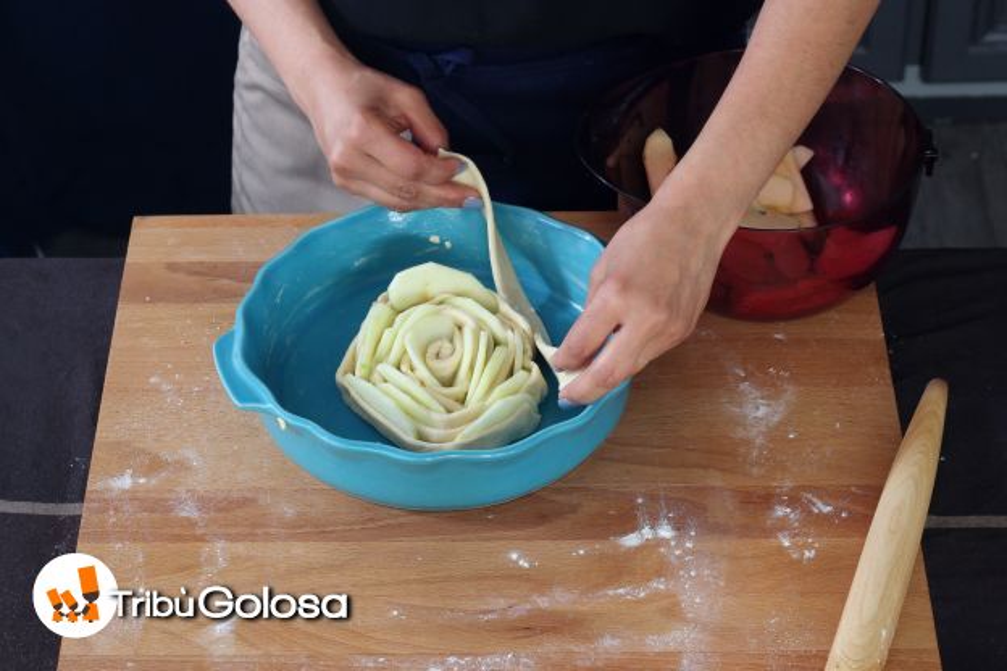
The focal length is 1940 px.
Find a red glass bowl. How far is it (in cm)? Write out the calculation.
Pixel: (833, 178)
Edge pixels: (584, 120), (907, 220)
Apparent span = √((907 − 584)² + (220 − 120)²) = 338 px
Actual span ≈ 25.3 cm
Distance = focal length × actual span / apparent span = 1940 × 25.3 / 338 = 145.2 cm
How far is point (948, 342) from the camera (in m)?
1.612
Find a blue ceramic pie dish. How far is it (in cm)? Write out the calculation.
Pixel: (330, 318)
Edge pixels: (213, 347), (626, 386)
Apparent span = √((626 − 213)² + (386 − 347)²) = 415 px
Actual span ≈ 29.5 cm
Distance = focal length × actual span / apparent span = 1940 × 29.5 / 415 = 137.9 cm
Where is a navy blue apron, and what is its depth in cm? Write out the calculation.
Pixel: (525, 107)
Edge pixels: (354, 52), (738, 45)
Apparent span = √((738 − 354)² + (52 − 45)²) = 384 px
Actual span ≈ 30.7 cm
Distance = focal length × actual span / apparent span = 1940 × 30.7 / 384 = 155.1 cm
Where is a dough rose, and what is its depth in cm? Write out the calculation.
Pixel: (442, 365)
Edge pixels: (360, 329), (538, 405)
Apparent span = √((538 − 360)² + (405 − 329)²) = 194 px
Actual span ≈ 13.4 cm
Distance = focal length × actual span / apparent span = 1940 × 13.4 / 194 = 134.0 cm
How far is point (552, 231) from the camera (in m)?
1.419
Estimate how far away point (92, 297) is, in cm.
169.7
